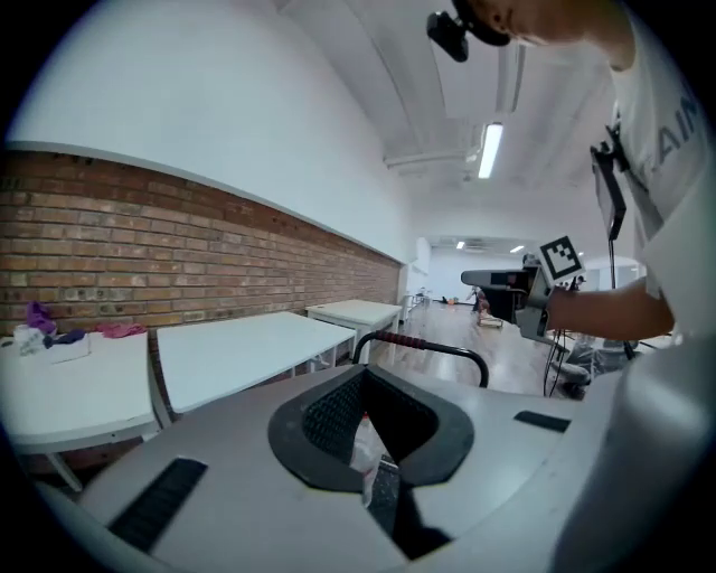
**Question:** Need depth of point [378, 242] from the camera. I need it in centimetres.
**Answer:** Approximately 219.6 centimetres.

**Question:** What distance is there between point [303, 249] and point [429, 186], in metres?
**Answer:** About 3.333 metres.

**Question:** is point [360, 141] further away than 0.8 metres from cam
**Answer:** Yes.

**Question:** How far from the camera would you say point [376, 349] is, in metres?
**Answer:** Looks like 2.344 metres.

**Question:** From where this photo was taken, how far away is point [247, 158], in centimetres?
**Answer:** 64.5 centimetres from the camera.

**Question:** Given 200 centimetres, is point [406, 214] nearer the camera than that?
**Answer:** No.

